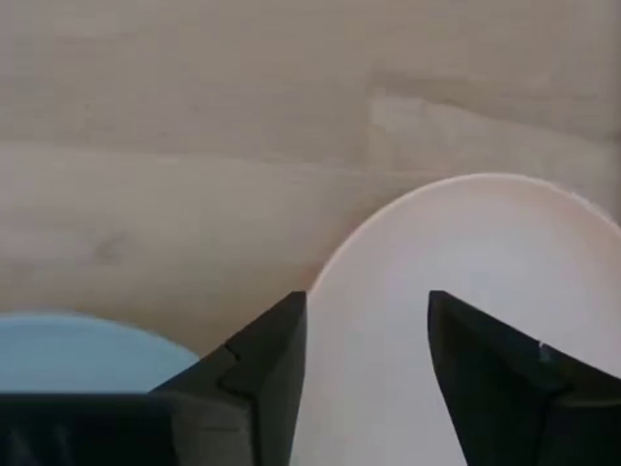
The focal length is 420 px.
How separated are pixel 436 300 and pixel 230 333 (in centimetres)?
10.5

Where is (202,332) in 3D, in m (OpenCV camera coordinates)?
(-0.045, 0.041, 0.175)

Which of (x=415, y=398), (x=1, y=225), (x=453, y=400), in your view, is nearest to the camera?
(x=453, y=400)

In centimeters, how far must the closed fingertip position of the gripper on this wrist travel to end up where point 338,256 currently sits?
7.5

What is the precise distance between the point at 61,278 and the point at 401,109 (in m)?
0.161

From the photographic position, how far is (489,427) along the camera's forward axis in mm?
73

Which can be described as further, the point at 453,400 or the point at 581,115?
the point at 581,115

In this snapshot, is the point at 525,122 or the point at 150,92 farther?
the point at 525,122

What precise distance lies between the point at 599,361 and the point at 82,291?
0.787 ft

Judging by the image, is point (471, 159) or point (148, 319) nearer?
point (148, 319)

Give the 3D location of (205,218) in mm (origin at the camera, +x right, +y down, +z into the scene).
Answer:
(-44, -6, 177)

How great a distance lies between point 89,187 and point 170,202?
0.031m

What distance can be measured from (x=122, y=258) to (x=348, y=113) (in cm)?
11.4

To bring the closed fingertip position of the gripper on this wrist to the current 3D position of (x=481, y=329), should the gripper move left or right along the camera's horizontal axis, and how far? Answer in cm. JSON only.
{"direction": "right", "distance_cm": 1.9}

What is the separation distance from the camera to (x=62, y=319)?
144 millimetres

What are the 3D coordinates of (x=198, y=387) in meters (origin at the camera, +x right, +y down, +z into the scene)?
(-0.016, 0.022, 0.060)

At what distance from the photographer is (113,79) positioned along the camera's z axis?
173 mm

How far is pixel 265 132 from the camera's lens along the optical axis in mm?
182

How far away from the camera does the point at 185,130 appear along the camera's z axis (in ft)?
0.579

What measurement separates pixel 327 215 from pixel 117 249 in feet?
0.289

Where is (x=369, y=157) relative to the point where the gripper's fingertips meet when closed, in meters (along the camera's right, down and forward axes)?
(0.012, -0.053, 0.080)

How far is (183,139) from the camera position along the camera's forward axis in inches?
6.94

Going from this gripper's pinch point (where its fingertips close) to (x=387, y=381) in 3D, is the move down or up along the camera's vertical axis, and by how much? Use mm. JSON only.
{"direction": "down", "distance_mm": 48}

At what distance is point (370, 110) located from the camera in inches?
7.45

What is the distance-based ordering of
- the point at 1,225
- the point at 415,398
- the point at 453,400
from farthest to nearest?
the point at 415,398 → the point at 1,225 → the point at 453,400

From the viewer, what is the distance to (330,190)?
7.30 inches

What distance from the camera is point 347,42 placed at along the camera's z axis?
18.9cm
